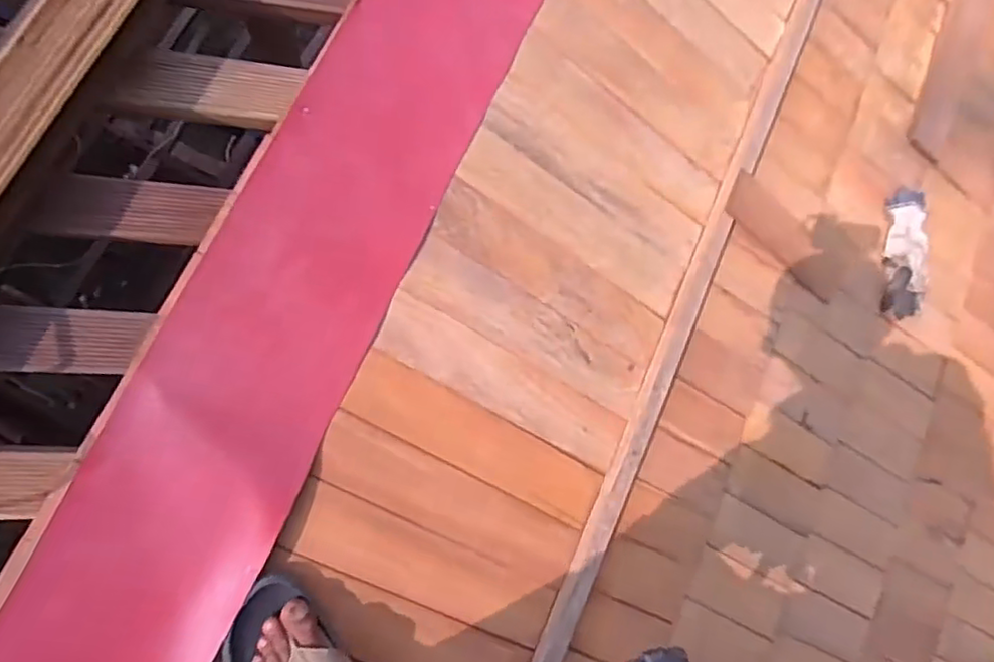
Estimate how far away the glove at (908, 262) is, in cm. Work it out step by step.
Opposite edges: (909, 188), (900, 322)
Physical size ≈ 22.8 cm
Size in the image = √((909 − 900)² + (322 − 188)²) = 134 px
Focal length ≈ 640 px
Distance from the camera = focal length × physical size / size in the image = 640 × 22.8 / 134 = 108.9 cm
